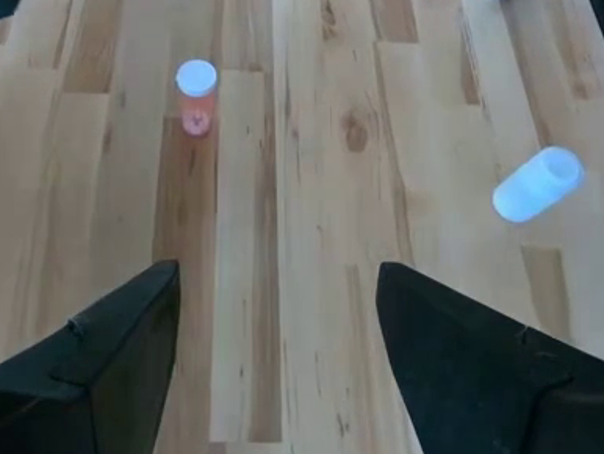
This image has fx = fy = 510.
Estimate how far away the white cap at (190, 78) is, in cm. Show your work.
Actual size ≈ 2.7 cm
Endpoints: (176, 78), (216, 78)
Size in pixels = 216 - 176 = 40 px
Depth = focal length × actual size / size in pixels = 510 × 2.7 / 40 = 34.4 cm
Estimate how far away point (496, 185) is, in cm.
39.5
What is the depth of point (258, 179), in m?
0.379
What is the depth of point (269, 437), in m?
0.309
